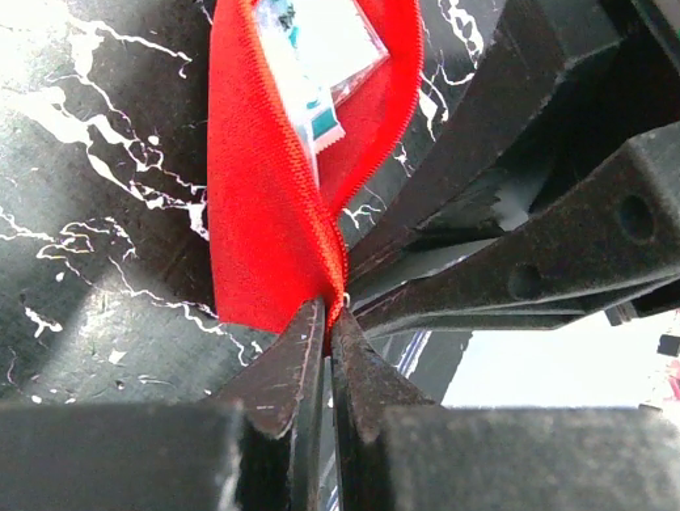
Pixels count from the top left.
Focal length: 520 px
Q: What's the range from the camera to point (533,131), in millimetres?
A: 106 mm
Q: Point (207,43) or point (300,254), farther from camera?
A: point (207,43)
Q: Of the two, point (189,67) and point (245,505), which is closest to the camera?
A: point (245,505)
